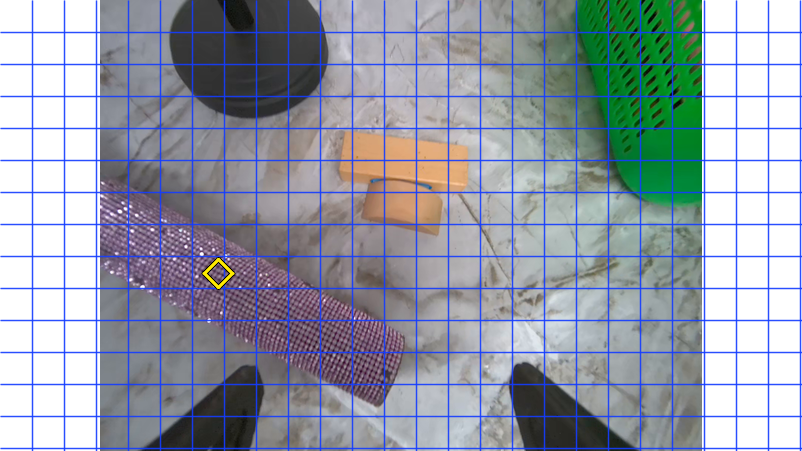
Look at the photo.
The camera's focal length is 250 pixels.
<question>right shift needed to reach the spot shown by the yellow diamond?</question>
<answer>Nope</answer>
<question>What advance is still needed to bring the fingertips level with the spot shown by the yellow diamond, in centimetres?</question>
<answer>3.8 cm</answer>
